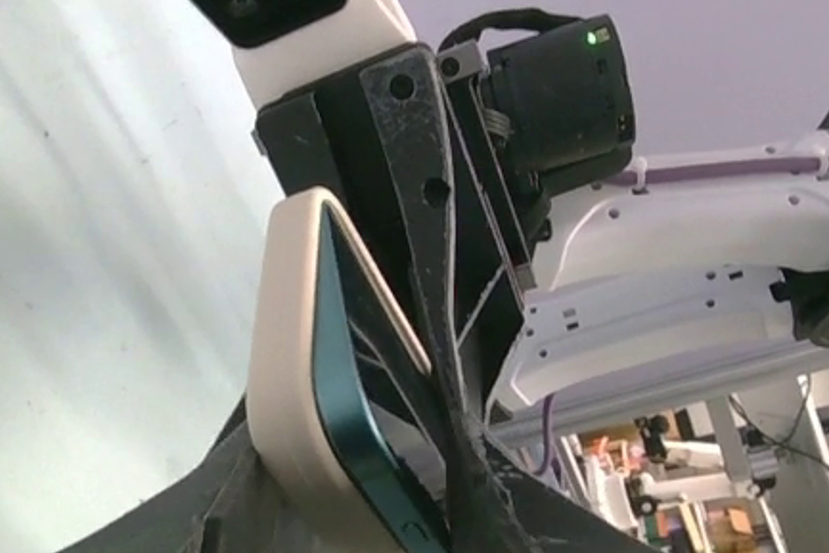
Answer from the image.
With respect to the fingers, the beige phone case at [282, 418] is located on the left.
